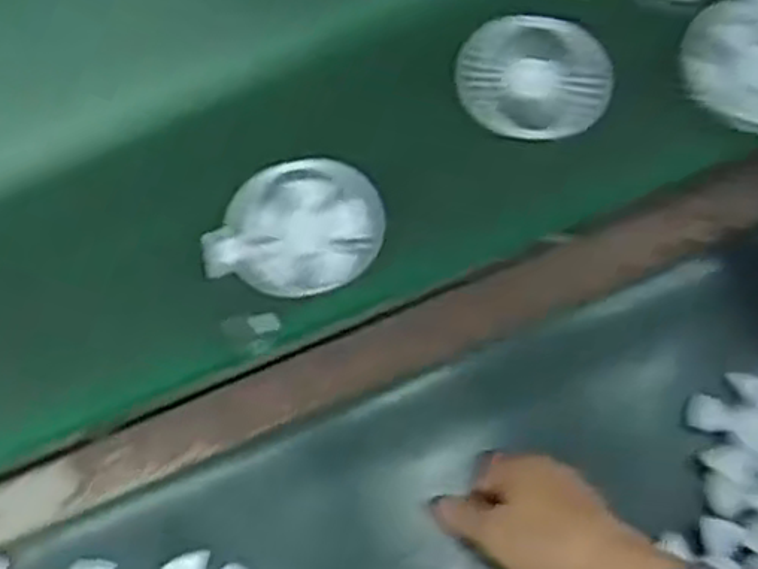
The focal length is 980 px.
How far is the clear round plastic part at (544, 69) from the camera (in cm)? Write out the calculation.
Opposite edges: (454, 79), (614, 79)
True size ≈ 11.4 cm
Size in pixels = 614 - 454 = 160 px
Depth = focal length × true size / size in pixels = 980 × 11.4 / 160 = 69.8 cm
